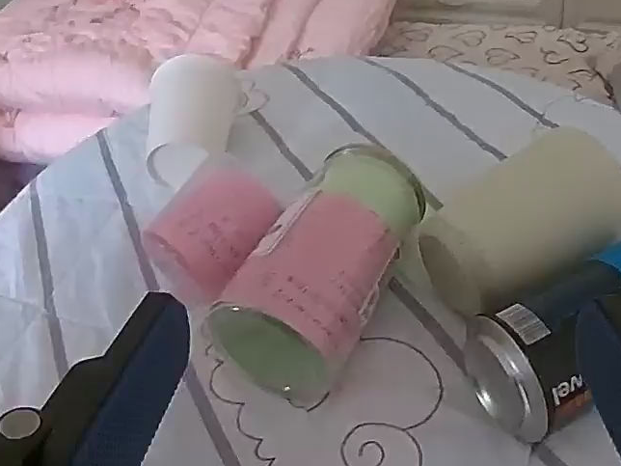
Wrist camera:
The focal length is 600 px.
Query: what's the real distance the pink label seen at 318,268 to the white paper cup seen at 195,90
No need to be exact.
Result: around 20 cm
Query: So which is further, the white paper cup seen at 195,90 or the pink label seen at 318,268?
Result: the white paper cup
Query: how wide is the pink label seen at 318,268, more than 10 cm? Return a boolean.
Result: false
